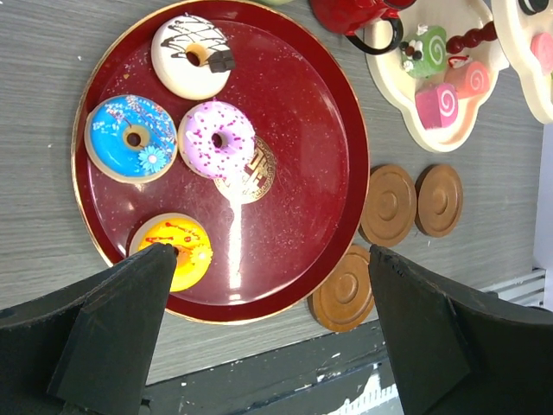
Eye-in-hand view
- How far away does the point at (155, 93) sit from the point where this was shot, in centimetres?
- 29.1cm
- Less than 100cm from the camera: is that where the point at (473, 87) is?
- yes
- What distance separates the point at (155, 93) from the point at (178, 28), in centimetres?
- 5.7cm
